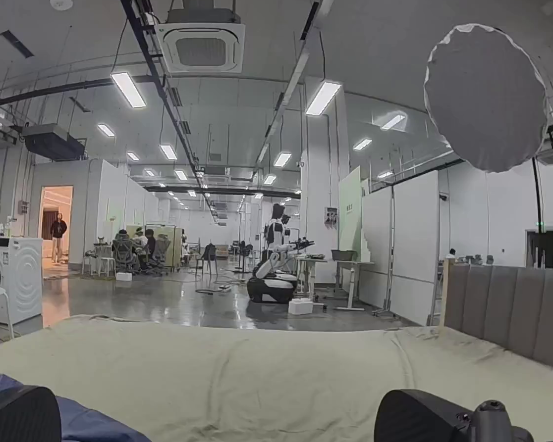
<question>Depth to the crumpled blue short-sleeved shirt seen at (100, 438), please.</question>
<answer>0.309 metres</answer>
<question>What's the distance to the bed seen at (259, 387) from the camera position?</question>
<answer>0.648 metres</answer>
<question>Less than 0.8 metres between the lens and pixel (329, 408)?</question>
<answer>yes</answer>
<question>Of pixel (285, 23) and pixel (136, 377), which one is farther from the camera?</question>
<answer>pixel (285, 23)</answer>
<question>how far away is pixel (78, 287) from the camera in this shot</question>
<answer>4.120 metres</answer>
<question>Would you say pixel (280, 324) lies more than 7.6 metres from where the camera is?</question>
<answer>no</answer>
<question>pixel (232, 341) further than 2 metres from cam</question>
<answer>no</answer>
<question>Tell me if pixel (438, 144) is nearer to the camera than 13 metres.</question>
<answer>yes</answer>
